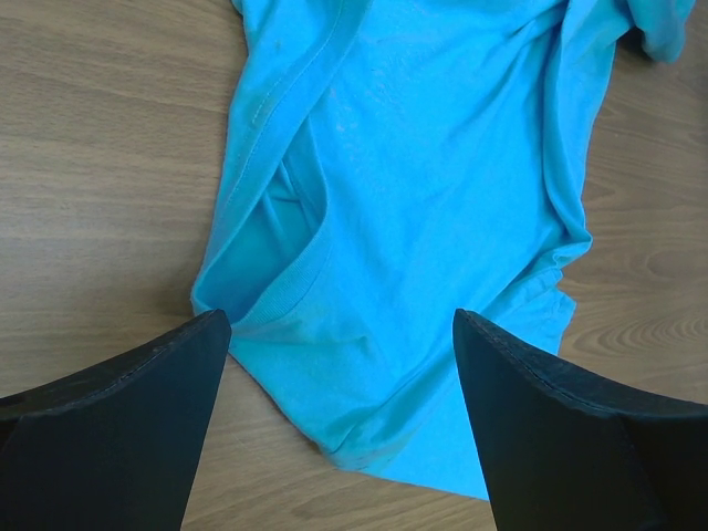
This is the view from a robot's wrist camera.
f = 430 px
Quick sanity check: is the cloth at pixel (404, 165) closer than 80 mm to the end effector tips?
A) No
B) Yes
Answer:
A
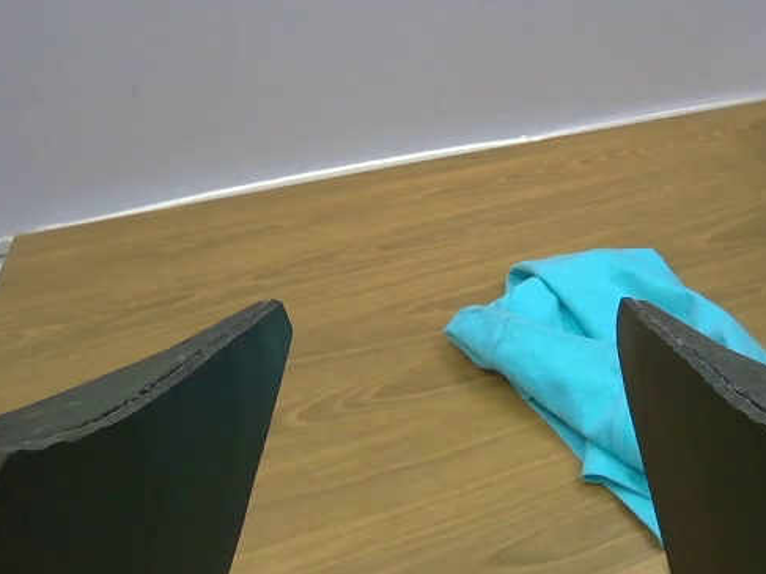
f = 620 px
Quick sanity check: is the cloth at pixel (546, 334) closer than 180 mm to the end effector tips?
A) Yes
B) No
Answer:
B
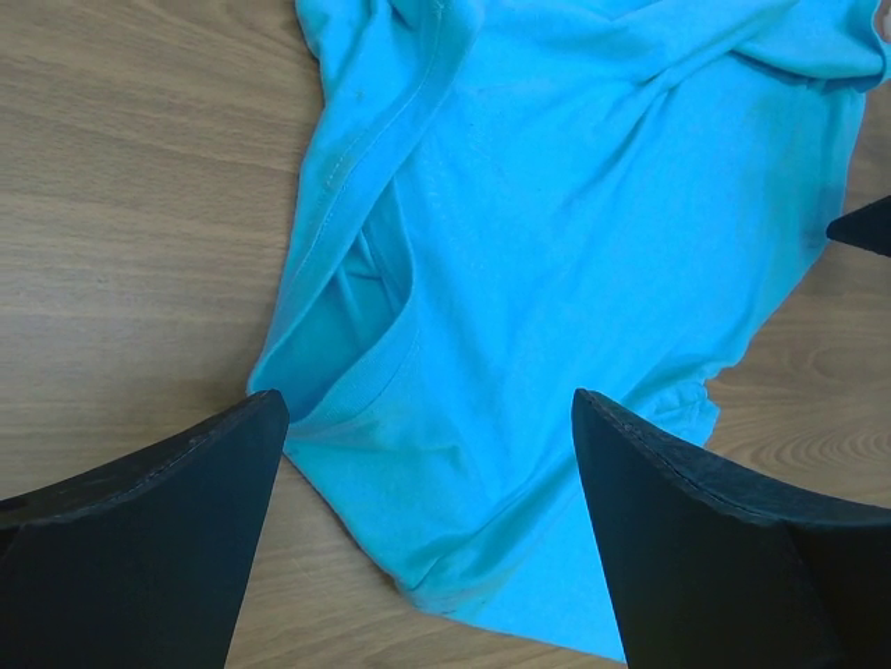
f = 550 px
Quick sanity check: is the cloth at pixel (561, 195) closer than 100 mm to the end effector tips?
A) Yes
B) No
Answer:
B
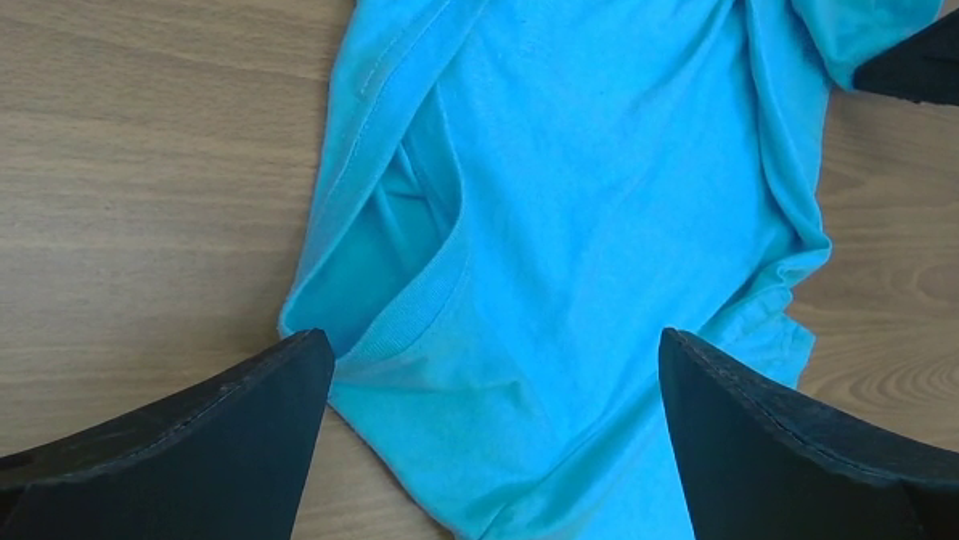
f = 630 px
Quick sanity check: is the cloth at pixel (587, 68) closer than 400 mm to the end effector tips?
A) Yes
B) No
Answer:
A
